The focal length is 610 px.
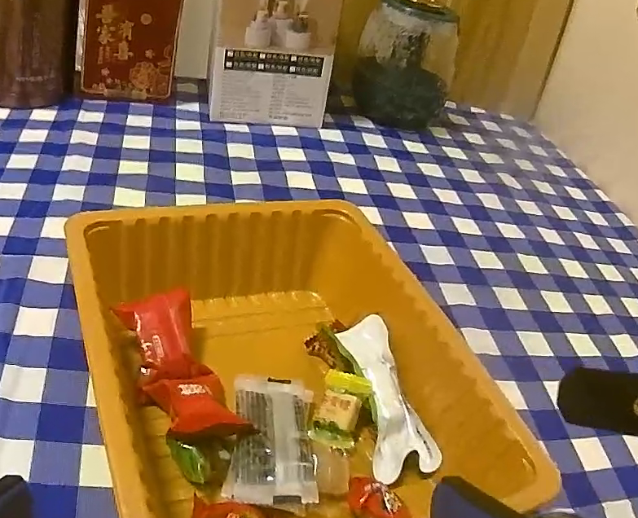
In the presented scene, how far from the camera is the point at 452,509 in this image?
119 mm

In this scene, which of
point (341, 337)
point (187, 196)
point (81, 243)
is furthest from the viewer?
point (187, 196)

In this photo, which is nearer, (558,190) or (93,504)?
(93,504)

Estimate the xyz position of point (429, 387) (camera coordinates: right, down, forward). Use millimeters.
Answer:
(69, 77, 364)

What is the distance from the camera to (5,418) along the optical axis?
307 mm

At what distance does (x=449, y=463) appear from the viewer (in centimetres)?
34.0

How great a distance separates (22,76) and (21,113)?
4.3 centimetres

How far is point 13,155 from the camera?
537 millimetres

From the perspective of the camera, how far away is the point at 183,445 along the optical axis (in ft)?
0.989

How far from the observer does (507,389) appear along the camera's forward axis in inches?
16.87

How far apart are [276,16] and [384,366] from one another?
42.3 centimetres

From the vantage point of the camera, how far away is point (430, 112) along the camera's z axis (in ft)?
2.512

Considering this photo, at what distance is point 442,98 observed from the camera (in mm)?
761

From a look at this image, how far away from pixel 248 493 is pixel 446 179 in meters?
0.484

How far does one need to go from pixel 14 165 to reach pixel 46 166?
1.27 inches

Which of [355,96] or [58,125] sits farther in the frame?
[355,96]

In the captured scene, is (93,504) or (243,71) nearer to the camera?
(93,504)

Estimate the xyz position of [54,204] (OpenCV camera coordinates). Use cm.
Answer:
(-22.5, -5.2, 48.7)

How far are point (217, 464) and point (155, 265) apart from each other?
15.4 cm

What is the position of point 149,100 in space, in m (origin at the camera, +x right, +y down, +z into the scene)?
(-0.195, -0.191, 0.684)

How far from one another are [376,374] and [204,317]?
0.130 m

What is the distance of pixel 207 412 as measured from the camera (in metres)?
0.310

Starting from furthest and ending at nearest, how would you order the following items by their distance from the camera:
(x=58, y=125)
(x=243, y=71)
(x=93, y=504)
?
(x=243, y=71) > (x=58, y=125) > (x=93, y=504)
